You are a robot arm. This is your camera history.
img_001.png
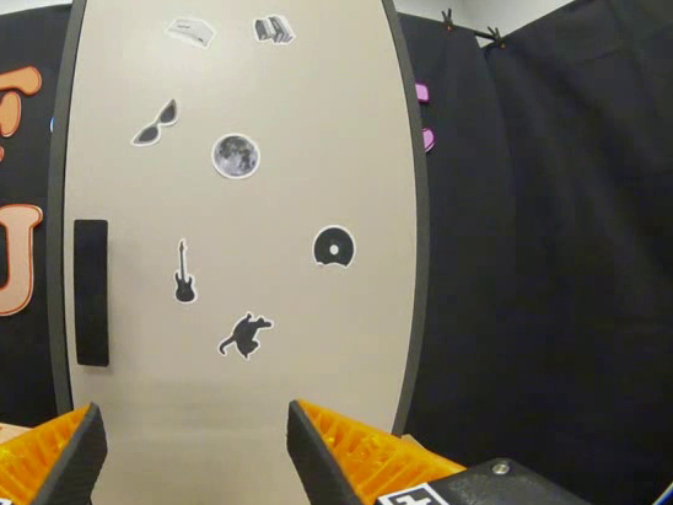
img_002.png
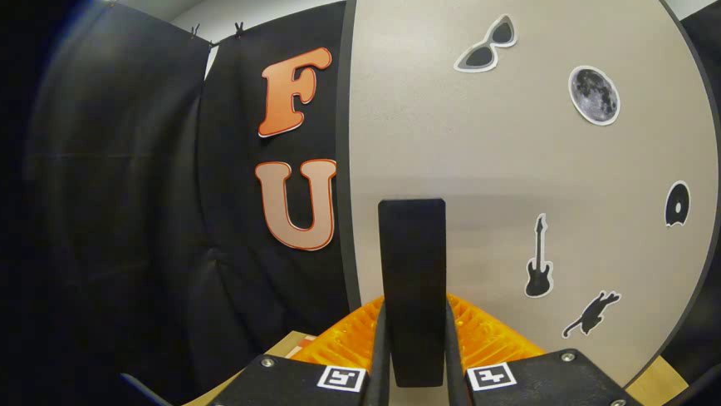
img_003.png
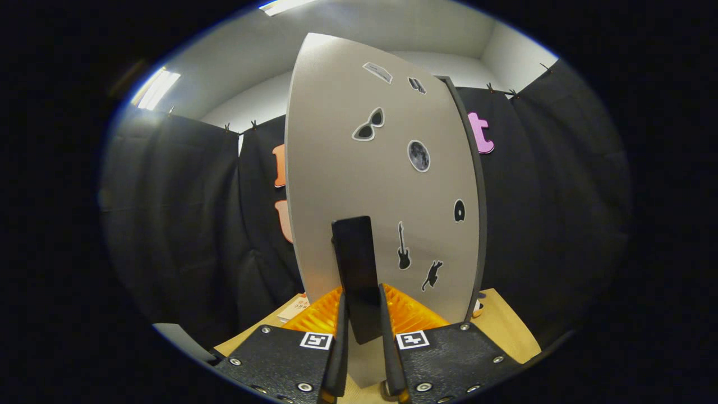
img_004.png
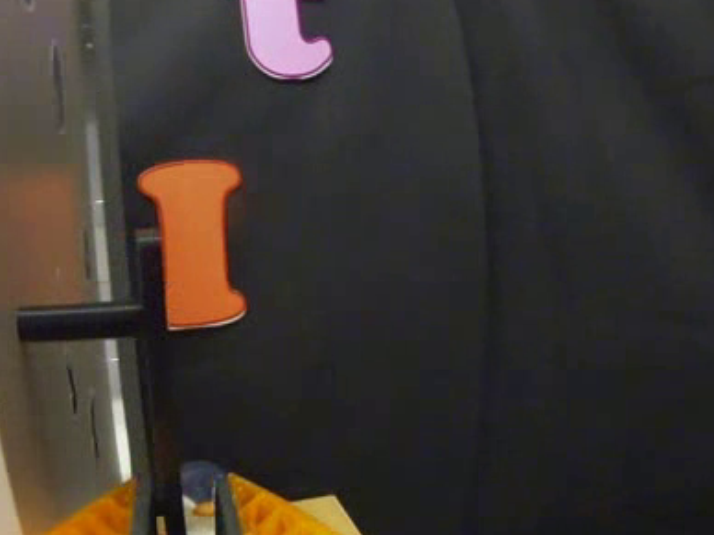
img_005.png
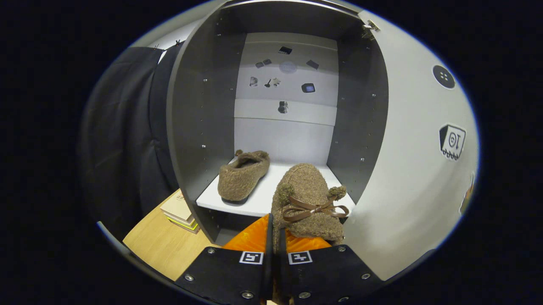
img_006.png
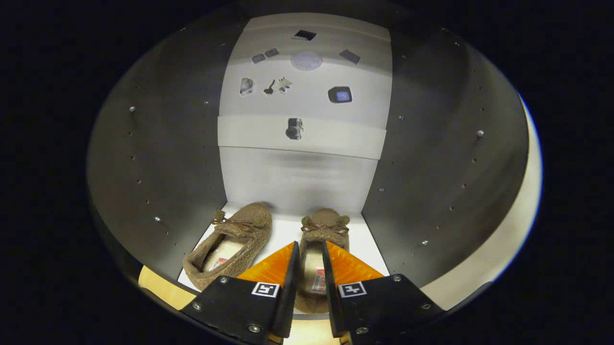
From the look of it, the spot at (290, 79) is 236 mm from the camera.
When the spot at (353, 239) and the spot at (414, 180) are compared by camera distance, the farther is the spot at (353, 239).
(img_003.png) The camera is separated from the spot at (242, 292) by 857 mm.
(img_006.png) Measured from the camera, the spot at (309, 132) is 276 mm away.
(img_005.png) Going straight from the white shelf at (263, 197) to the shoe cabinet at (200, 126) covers 204 mm.
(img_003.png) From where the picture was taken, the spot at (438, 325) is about 73 mm away.
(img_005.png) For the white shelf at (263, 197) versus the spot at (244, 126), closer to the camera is the white shelf at (263, 197).
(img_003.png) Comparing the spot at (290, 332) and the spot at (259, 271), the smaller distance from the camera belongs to the spot at (290, 332).
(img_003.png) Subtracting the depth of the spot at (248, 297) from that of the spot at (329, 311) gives -778 mm.
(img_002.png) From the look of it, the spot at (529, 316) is 146 mm from the camera.
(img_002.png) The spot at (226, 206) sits 927 mm from the camera.
